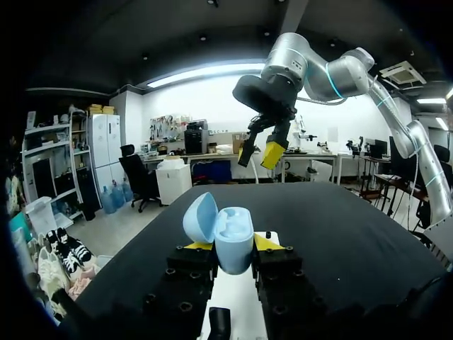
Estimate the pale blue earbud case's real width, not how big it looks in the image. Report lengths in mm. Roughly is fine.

22

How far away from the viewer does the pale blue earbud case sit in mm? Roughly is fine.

85

